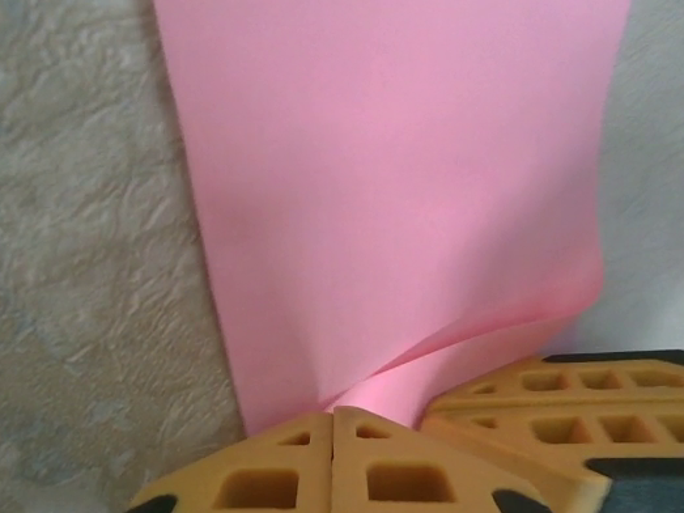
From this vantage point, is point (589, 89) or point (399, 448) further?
point (589, 89)

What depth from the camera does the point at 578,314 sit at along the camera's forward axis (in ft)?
0.47

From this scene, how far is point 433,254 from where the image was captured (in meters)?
0.10

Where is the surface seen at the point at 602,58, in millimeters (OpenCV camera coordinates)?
(57, -43, 111)

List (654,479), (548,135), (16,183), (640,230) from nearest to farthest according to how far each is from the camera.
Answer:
(16,183) → (654,479) → (548,135) → (640,230)

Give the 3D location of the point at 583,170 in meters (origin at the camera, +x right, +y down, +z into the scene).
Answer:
(0.057, -0.020, 0.122)

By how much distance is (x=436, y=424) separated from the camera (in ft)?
0.37

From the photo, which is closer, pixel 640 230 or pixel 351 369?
pixel 351 369

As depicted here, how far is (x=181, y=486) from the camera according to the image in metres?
0.07

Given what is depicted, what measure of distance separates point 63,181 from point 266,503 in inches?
2.05

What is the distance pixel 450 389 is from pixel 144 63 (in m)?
0.10

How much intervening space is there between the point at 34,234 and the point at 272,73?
3.8 centimetres

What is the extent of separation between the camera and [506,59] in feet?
0.31

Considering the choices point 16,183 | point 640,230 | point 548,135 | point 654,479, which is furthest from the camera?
point 640,230

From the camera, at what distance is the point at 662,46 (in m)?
0.12

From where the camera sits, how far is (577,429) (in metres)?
0.10

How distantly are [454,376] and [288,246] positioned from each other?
0.06 metres

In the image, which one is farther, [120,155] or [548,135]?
[548,135]

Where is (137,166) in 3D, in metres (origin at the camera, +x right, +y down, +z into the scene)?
(-0.027, -0.012, 0.065)

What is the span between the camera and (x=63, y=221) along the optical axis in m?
0.06

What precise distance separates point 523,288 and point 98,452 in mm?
97

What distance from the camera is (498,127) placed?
0.10 metres

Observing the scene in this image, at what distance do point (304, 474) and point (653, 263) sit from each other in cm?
13.9
